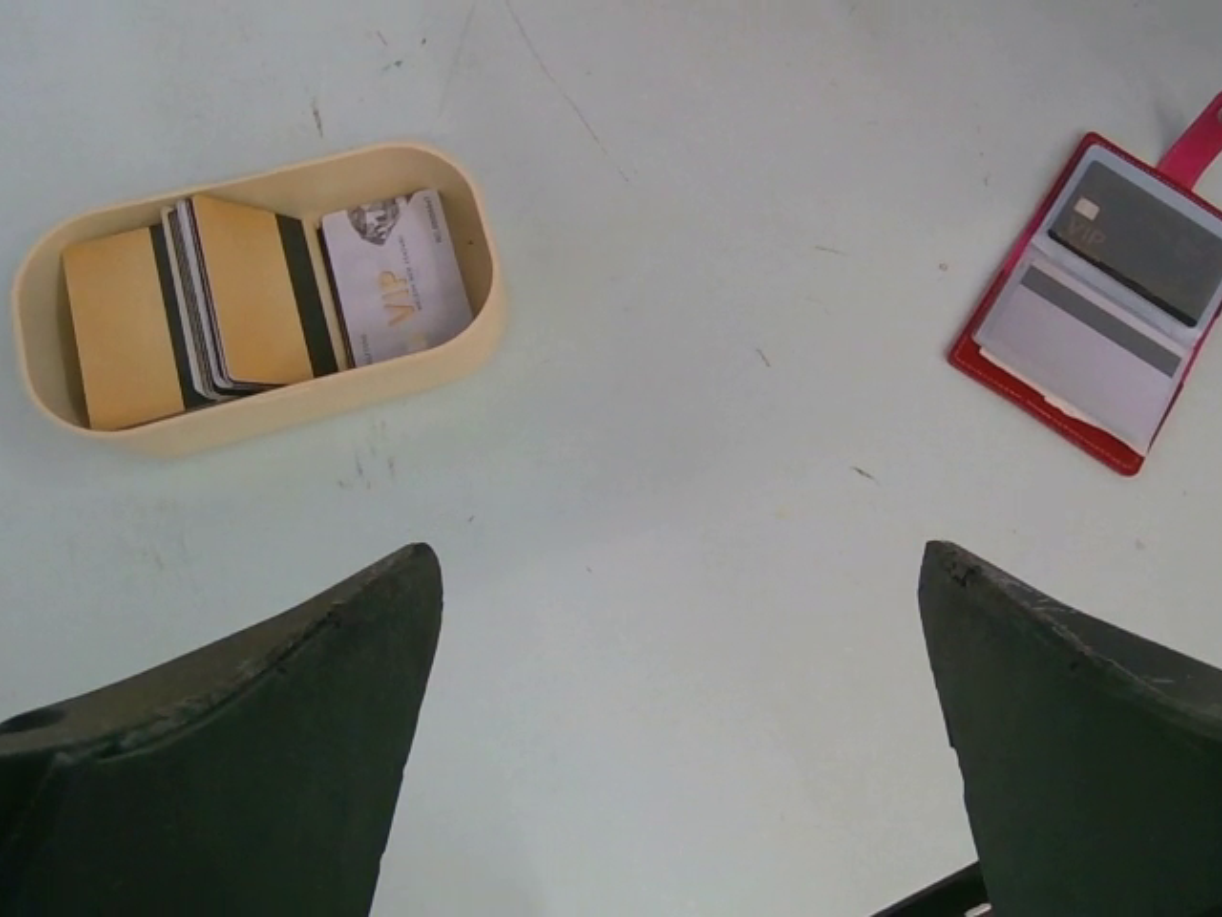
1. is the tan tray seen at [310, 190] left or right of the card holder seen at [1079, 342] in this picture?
Left
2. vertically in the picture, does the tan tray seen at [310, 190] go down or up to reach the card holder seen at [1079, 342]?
Down
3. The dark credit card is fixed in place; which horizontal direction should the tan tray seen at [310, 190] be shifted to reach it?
Right
